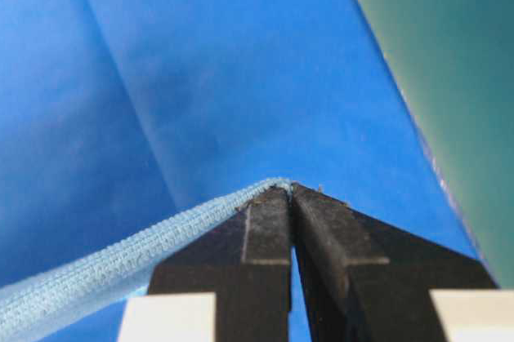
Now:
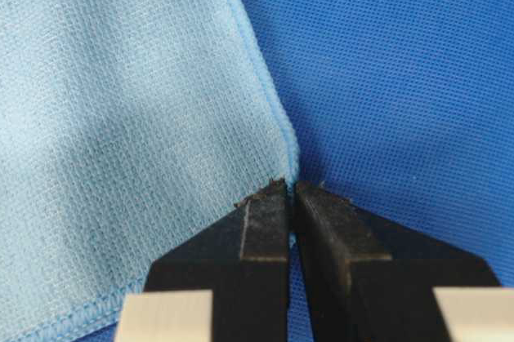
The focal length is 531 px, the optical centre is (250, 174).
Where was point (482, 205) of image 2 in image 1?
out of view
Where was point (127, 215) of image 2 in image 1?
out of view
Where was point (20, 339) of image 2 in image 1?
out of view
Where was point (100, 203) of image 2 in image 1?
out of view
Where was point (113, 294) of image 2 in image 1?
out of view
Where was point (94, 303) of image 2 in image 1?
out of view
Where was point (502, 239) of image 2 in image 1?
out of view
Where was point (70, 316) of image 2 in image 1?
out of view
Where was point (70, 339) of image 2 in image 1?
out of view
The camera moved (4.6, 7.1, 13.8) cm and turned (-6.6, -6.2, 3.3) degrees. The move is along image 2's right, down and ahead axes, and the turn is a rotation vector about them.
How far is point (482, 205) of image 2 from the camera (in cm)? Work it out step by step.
Same point in image 1: out of view, so can't triangulate
Depth by eye: about 16.7 cm
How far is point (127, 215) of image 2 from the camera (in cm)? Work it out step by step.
Same point in image 1: out of view, so can't triangulate
Depth by eye: about 16.7 cm
